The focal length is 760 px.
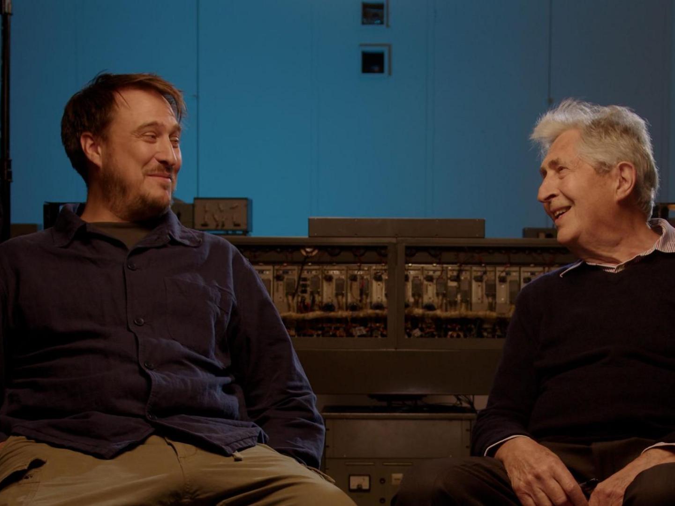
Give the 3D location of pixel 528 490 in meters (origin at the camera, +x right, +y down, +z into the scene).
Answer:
(0.34, 0.42, 1.34)

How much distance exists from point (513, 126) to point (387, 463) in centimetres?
275

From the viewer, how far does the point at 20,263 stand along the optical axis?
1523 millimetres

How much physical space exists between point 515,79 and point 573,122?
3.16m

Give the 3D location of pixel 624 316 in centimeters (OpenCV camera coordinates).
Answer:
(57, 13, 149)

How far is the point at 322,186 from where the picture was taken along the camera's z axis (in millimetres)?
4740

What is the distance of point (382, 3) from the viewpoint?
4.69m

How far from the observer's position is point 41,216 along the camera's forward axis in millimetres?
4843

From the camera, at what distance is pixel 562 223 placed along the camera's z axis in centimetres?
162

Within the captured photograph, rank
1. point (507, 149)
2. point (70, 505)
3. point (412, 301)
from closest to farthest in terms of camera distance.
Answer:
point (70, 505)
point (412, 301)
point (507, 149)

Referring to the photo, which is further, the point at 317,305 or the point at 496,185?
the point at 496,185

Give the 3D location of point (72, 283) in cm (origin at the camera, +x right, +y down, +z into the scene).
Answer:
(-51, 6, 150)

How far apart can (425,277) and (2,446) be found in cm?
174

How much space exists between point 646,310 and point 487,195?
328 centimetres

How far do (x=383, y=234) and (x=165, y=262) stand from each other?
128 centimetres

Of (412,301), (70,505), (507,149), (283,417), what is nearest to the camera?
(70,505)

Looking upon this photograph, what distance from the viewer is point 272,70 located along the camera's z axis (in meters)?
4.73

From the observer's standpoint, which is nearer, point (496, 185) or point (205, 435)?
point (205, 435)

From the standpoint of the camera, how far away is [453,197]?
4712 millimetres

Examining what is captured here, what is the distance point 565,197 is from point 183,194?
3527 mm

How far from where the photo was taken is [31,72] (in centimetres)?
481

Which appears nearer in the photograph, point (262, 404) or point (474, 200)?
point (262, 404)

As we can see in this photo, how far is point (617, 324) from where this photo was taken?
1.49 meters
